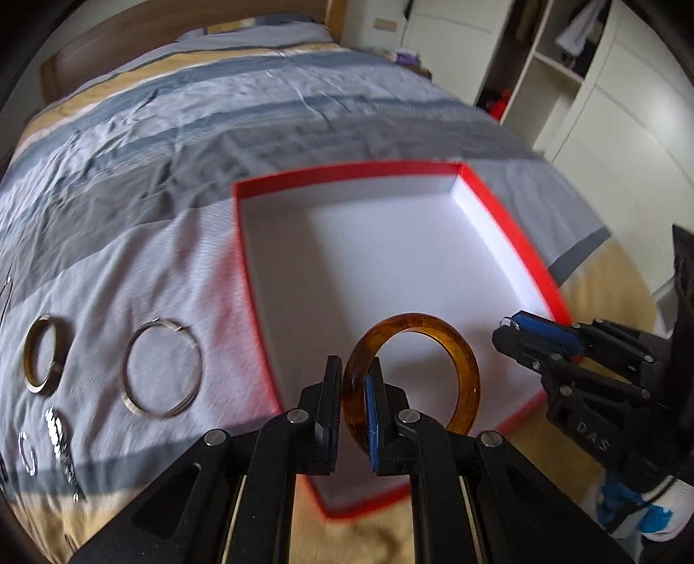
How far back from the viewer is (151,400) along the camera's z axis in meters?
0.121

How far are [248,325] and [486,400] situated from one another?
16.5cm

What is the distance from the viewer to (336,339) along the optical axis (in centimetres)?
16.2

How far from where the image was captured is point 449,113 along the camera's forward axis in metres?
0.437

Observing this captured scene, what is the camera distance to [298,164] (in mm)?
250

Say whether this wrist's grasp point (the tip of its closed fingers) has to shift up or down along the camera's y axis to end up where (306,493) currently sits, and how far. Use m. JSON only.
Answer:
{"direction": "down", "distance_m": 0.074}

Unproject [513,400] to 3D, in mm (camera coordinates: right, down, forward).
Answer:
(116, 76, 157)

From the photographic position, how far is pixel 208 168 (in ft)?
0.776

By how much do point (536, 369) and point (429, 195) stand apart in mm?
185

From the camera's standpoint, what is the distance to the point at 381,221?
215mm

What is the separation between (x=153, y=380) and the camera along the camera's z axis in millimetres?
128

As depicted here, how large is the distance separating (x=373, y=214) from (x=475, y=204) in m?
0.100

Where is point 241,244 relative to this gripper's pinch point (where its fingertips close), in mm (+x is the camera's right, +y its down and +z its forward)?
(-64, -64, 13)

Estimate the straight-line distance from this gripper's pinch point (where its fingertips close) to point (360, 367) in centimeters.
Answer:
2.0

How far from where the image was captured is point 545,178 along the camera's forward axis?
354mm

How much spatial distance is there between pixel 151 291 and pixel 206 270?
48 mm

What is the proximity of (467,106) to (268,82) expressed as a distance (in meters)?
0.470

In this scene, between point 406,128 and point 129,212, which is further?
point 406,128

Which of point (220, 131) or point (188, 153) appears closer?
point (188, 153)

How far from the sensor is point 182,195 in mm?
211

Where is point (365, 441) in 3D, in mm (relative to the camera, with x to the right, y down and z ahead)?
(6, 61, 100)

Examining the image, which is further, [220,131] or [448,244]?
[220,131]

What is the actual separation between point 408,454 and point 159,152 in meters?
0.412

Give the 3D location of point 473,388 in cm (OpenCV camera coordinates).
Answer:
(6.1, 4.7, 12.0)

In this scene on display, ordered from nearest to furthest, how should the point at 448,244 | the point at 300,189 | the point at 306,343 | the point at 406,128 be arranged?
the point at 306,343
the point at 300,189
the point at 448,244
the point at 406,128

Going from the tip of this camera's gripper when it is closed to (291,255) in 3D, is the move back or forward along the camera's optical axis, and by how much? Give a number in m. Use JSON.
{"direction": "forward", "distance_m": 0.054}

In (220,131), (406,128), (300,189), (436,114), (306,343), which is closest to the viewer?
(306,343)
